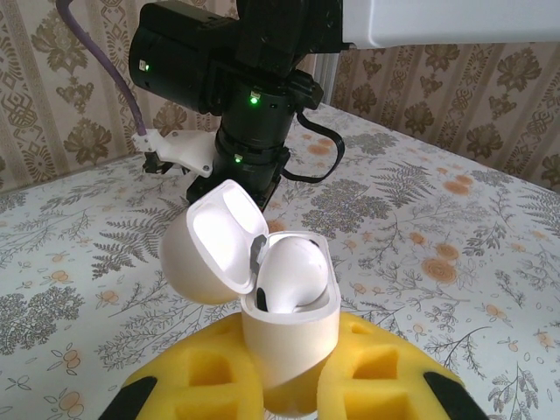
If sunlight bounced off a mirror at the earbud near (x=292, y=279) and landed on the orange flower near (x=438, y=270), which way in the frame would the reflected light travel, left or right?
right
If the camera were centred on the orange flower near (x=438, y=270) and should pan to centre the earbud near (x=292, y=279), which pan direction would be an error, left or right?
right
